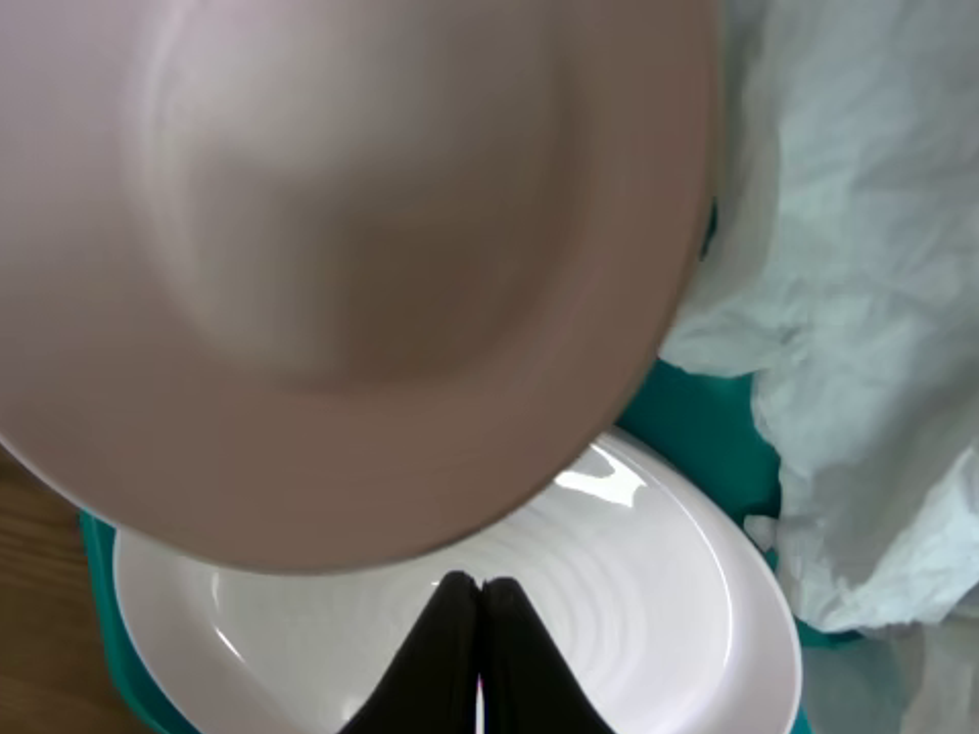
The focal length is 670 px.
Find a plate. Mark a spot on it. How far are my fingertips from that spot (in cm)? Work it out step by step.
Where the fingertips would meet: pixel (476, 605), depth ≈ 9.5 cm
Plate: pixel (646, 612), depth ≈ 18.2 cm
Ahead = object depth − fingertip depth = 18.2 − 9.5 = 8.7 cm
Right of the fingertips ≈ 4.6 cm
Down from the fingertips ≈ 3.3 cm
Straight-line distance = √(ahead² + right² + down²) = √(8.7² + 4.6² + 3.3²) = 10.4 cm
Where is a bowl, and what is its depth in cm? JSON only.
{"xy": [278, 266], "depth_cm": 13.8}
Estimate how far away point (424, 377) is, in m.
0.138
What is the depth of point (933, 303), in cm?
11.4
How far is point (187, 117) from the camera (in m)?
0.129
